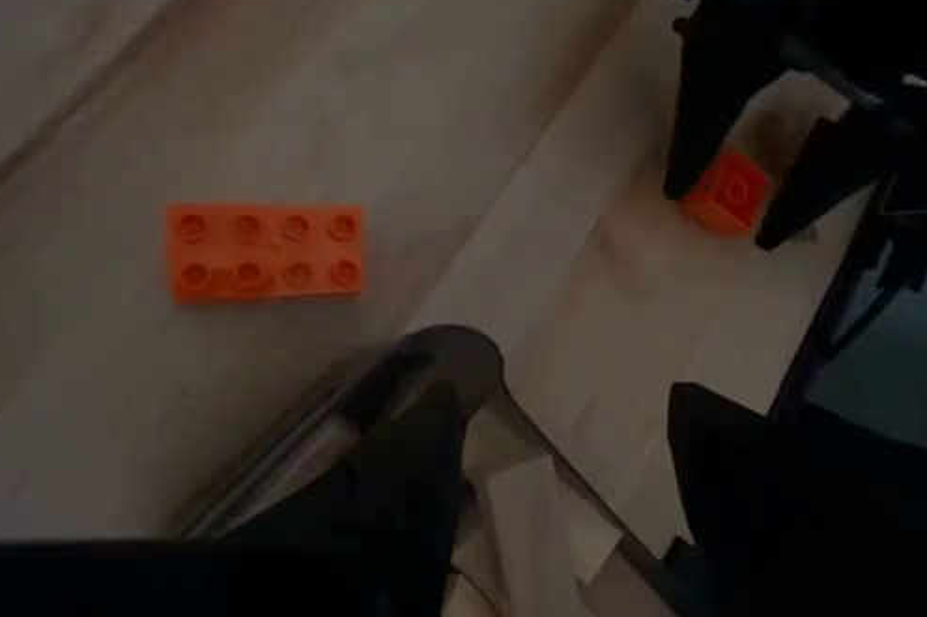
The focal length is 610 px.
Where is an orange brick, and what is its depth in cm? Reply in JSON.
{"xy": [251, 251], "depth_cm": 20.7}
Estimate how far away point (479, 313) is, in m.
0.265
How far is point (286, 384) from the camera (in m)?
0.232
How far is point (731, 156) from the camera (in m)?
0.299
